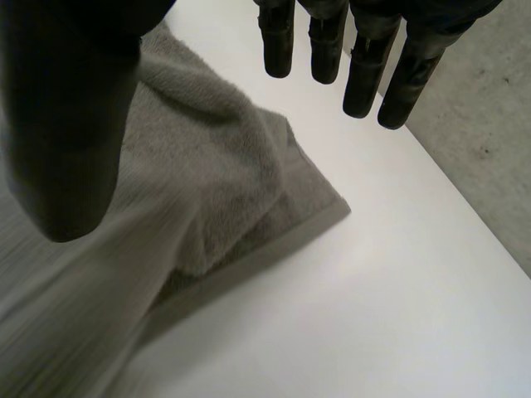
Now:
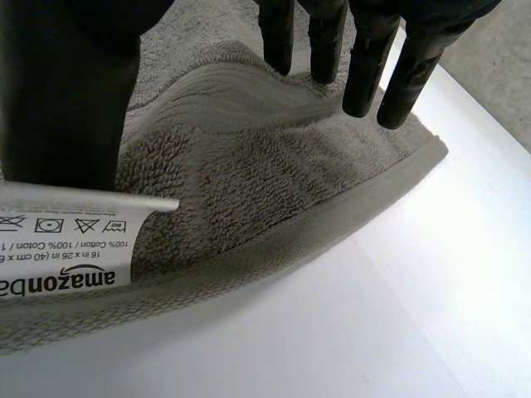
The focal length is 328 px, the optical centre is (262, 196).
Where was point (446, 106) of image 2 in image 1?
[385, 156]
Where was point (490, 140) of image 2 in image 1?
[422, 188]
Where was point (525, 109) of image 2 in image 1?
[462, 160]
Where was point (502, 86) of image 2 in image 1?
[444, 137]
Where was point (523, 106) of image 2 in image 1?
[461, 157]
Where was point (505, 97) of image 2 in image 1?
[447, 147]
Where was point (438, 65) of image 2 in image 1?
hidden
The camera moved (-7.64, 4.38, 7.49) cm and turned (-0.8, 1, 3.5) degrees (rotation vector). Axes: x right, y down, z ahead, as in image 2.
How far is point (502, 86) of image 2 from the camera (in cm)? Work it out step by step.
Match in image 1: (444, 137)
Lens distortion: small
Corrected for the turn = (444, 137) rotated by (0.8, -1, -3.5) degrees = (433, 122)
Disparity in x = 433 - 502 = -69 px
Pixels from centre = 433 - 262 = 171 px
Depth = (focal length * move right - pixels from centre * move ahead) / disparity = (328 * (-7.64) - 171 * 7.49) / (-69) = (-2505.92 - 1280.79) / (-69) = -3786.71 / (-69) = 54.9 cm
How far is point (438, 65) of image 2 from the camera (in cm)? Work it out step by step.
Match in image 1: hidden, so can't triangulate
Estimated depth ~ 59.2 cm
